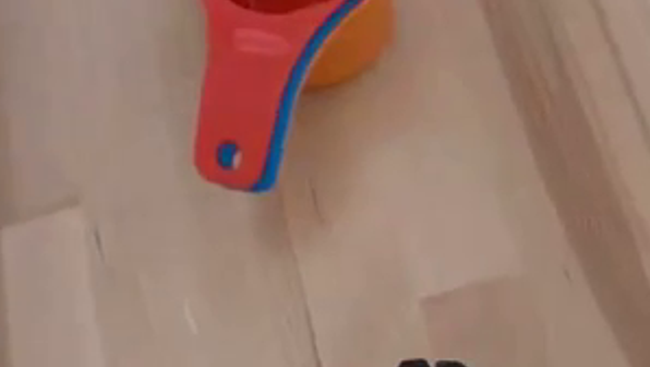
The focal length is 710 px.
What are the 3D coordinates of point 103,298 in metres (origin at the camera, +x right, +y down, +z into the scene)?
(-0.097, 0.051, 0.316)

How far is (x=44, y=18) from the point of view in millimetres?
381

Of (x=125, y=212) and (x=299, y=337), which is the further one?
(x=125, y=212)

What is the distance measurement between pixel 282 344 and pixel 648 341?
0.149 metres

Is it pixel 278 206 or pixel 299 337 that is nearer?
pixel 299 337

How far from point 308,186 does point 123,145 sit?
0.093m

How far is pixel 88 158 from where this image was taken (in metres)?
0.345

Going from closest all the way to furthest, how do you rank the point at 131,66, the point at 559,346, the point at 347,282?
the point at 559,346 → the point at 347,282 → the point at 131,66

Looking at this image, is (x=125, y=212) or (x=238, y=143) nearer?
(x=238, y=143)

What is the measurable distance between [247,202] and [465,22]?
132mm

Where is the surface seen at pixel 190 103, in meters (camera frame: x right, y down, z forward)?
(-0.063, -0.037, 0.347)

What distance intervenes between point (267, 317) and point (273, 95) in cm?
9.3

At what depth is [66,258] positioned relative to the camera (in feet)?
1.071

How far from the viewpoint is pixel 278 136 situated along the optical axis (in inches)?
10.87

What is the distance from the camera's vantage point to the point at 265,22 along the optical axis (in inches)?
11.10

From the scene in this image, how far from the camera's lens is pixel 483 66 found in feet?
1.079

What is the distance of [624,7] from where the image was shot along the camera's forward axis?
328mm

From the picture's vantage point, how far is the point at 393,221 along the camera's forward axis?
307 mm

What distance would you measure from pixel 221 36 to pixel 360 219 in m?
0.094

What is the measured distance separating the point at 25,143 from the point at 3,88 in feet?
0.113

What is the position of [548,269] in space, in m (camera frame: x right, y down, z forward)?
(0.093, 0.036, 0.287)

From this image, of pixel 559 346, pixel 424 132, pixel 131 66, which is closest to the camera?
pixel 559 346

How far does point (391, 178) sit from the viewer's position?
315mm
